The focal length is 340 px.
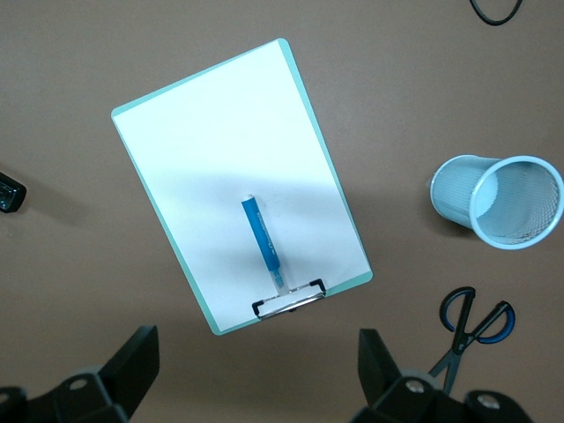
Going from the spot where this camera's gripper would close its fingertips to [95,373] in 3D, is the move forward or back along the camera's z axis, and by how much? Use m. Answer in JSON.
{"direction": "back", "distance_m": 0.050}

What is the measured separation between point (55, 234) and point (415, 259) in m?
0.457

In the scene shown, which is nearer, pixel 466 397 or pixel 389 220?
pixel 466 397

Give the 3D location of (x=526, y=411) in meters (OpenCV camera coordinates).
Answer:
(0.336, 0.274, 0.469)

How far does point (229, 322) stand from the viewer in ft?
1.461

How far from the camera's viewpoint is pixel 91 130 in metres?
0.403

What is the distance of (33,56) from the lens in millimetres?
388

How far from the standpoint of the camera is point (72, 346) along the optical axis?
0.456m

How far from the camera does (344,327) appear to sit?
0.448 m

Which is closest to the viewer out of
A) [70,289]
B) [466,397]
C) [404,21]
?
[466,397]

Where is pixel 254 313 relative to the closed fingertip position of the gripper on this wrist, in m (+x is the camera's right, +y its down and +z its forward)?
(-0.028, 0.070, 0.278)

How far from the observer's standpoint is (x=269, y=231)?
42.3 cm

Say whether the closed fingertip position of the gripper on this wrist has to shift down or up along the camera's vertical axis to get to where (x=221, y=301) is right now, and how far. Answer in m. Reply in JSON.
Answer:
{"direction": "down", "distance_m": 0.055}

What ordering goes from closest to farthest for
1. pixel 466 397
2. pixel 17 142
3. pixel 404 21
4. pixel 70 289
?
pixel 466 397 → pixel 404 21 → pixel 17 142 → pixel 70 289

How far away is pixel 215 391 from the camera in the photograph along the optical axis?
46.7 cm

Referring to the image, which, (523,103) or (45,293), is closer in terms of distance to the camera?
(523,103)

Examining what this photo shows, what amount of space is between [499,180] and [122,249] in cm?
46.7

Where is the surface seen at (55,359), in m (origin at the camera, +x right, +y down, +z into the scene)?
(-0.312, 0.200, 0.460)

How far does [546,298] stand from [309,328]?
1.017 feet

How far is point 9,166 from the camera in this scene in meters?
0.411

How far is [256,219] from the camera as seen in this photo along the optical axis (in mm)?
405

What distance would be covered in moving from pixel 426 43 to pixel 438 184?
16.0cm

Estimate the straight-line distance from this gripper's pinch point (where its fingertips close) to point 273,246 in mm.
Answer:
258

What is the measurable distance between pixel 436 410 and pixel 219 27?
1.332ft

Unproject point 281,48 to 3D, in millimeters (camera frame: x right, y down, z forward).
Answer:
(-3, -187, 384)

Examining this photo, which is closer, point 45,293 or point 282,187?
point 282,187

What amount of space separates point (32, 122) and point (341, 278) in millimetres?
420
